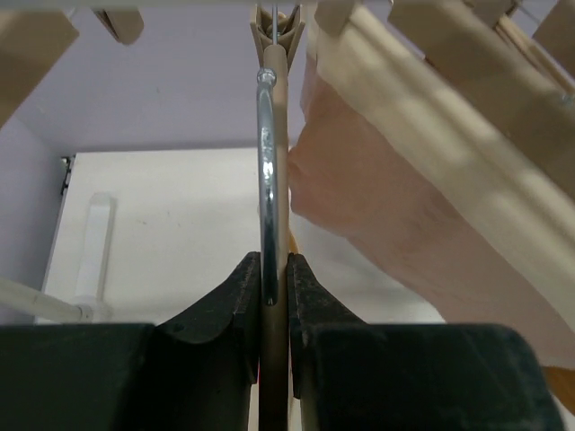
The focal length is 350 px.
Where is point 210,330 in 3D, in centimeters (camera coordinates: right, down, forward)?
(-1.6, 2.2, 7.1)

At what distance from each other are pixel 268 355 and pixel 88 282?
0.475 m

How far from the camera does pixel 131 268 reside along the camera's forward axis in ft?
1.686

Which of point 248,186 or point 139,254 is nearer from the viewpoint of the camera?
point 139,254

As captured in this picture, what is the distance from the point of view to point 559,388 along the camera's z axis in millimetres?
292

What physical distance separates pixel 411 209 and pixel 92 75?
0.432m

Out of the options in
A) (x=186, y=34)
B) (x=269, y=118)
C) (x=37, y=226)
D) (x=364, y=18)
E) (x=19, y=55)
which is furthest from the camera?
(x=37, y=226)

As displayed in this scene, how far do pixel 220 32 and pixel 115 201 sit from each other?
0.313 metres

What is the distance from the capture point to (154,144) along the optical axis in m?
0.585

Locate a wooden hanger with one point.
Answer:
[283, 135]

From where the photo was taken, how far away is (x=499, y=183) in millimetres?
194

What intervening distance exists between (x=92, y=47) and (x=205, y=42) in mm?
133

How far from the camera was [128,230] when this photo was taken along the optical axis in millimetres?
538

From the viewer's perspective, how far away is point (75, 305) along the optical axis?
44.6 cm

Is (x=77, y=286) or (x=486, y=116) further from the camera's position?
(x=77, y=286)

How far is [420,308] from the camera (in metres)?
0.499

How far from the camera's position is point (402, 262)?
0.321 m

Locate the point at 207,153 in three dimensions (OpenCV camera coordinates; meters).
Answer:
(-0.140, -0.114, 0.600)
